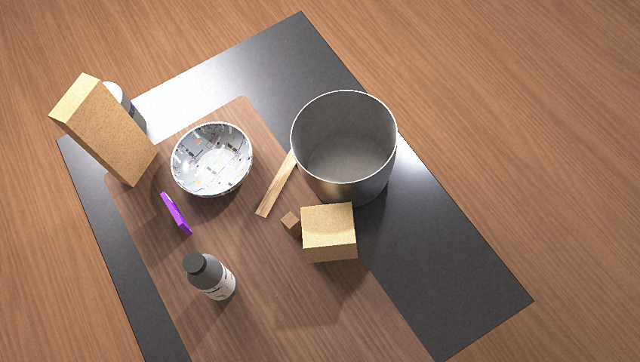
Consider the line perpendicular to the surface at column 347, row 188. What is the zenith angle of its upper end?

89°.

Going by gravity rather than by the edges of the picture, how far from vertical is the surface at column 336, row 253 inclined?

0°.

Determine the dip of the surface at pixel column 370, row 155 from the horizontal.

0°.

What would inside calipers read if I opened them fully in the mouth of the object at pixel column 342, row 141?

6 in.

